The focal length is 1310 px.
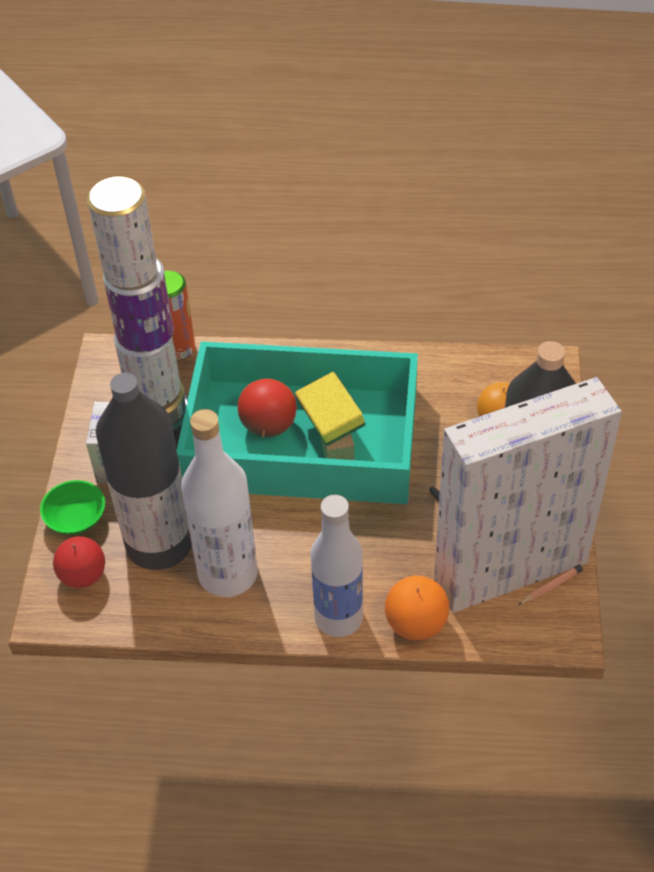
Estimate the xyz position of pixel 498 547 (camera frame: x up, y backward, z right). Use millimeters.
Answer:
(-131, -1542, 201)

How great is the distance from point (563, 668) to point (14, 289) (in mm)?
1873

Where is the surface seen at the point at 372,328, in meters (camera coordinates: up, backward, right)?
(0.239, -2.923, 0.101)

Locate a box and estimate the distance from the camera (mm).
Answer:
(522, 492), 1471 mm

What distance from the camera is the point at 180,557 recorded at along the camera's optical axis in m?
1.670

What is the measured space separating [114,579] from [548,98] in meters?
2.221

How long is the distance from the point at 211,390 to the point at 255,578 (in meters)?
0.323

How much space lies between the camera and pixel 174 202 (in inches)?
126.19

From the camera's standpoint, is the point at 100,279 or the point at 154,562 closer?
the point at 154,562

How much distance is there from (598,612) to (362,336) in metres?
1.389

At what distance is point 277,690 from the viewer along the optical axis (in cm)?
236.7

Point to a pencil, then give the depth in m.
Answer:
[553,583], 1.631 m

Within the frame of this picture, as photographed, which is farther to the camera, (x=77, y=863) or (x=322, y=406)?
(x=77, y=863)

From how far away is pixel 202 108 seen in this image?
3433 mm

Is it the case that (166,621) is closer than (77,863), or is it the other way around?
(166,621)

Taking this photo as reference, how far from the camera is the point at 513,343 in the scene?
9.456 ft

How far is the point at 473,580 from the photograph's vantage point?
5.174 feet

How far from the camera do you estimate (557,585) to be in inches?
64.33

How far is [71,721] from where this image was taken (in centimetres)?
233.9
